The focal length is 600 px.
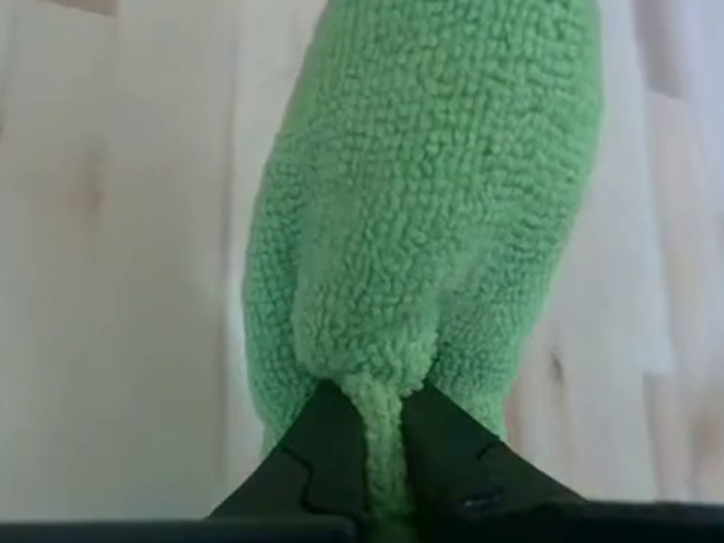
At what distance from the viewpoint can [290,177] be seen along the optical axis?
106mm

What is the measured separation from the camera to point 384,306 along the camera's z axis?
0.09 meters

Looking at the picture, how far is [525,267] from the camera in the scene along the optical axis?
0.11 meters

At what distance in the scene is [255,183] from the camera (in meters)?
0.21

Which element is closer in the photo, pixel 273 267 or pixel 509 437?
pixel 273 267

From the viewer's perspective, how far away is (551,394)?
10.20 inches

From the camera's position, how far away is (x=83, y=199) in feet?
0.60

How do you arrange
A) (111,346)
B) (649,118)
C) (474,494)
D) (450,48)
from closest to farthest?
1. (474,494)
2. (450,48)
3. (111,346)
4. (649,118)

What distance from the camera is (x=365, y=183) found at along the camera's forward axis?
0.10m

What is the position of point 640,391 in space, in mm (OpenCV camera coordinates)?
(126, 55, 285)

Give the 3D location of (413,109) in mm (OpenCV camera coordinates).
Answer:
(8, -25, 95)

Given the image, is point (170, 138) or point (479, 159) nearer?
point (479, 159)

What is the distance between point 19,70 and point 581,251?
23.9 cm

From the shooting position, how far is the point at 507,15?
0.10 meters

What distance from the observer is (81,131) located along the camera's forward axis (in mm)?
188

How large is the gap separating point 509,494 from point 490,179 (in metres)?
0.05

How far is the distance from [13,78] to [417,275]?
159mm

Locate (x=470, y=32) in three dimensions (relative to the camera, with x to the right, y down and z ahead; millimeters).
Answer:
(16, -37, 95)

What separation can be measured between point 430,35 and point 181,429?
140mm

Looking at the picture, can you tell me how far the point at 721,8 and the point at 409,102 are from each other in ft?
1.23

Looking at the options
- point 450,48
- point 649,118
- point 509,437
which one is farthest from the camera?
point 649,118

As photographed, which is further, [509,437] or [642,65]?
[642,65]

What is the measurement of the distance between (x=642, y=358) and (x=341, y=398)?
0.24m
